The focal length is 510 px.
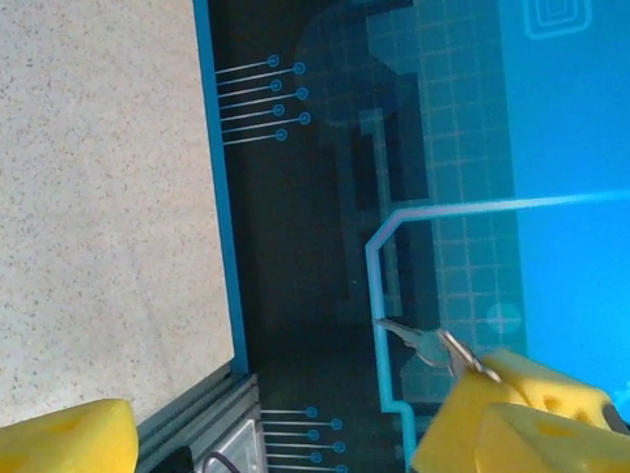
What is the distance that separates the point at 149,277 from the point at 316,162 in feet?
1.01

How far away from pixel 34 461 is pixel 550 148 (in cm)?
70.2

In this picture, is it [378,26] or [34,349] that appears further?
[378,26]

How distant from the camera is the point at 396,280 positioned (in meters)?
0.73

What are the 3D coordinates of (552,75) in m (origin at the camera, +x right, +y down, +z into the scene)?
(0.302, -0.206, 0.656)

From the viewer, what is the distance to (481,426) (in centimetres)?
9.0

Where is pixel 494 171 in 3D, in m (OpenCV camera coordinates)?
(0.239, -0.086, 0.684)

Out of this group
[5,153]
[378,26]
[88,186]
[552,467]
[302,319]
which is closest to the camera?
[552,467]

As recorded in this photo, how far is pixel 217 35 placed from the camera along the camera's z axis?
0.78 meters

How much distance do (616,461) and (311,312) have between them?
27.91 inches

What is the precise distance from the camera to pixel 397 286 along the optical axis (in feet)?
2.40

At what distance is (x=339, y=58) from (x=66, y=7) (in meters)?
0.38

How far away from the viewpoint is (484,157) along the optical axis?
68.6 centimetres

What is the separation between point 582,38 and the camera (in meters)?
0.64

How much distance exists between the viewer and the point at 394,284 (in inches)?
28.87

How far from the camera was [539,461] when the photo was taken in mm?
70

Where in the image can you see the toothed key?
(422, 340)

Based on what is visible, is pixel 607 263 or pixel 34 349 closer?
pixel 34 349
